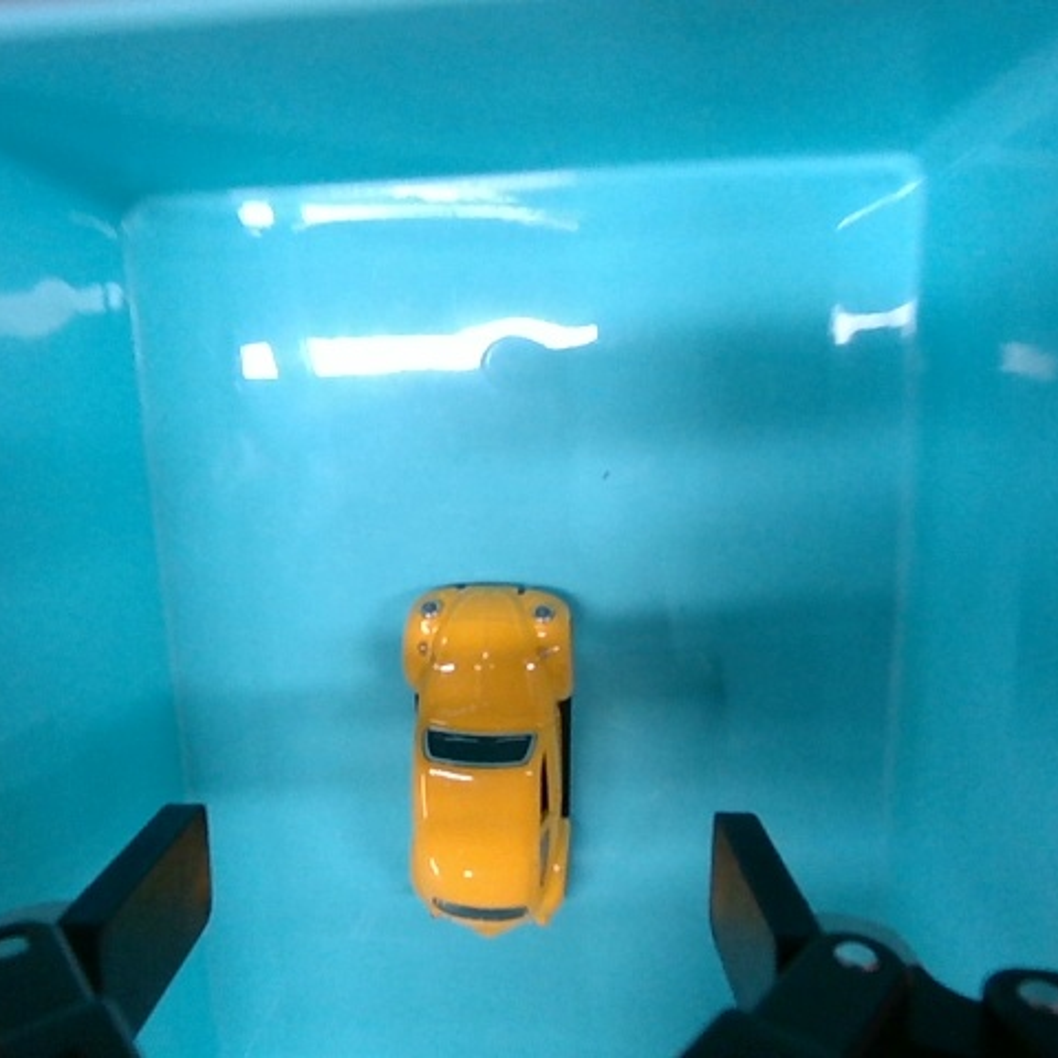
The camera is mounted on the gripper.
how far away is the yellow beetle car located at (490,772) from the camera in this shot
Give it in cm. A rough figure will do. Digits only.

22

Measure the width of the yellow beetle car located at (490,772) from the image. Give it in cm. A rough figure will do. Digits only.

4

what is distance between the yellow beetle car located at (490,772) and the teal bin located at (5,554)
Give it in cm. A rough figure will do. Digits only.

13

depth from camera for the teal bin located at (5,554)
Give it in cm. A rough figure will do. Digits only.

19

